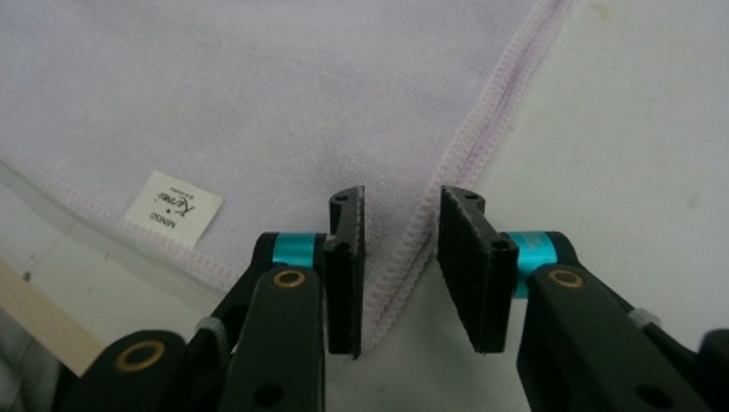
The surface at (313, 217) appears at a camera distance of 114 millimetres.
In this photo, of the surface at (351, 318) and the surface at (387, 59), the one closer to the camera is the surface at (351, 318).
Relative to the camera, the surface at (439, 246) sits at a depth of 95 millimetres.
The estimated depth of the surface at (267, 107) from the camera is 144 millimetres.
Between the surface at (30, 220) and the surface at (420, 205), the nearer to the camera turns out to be the surface at (420, 205).
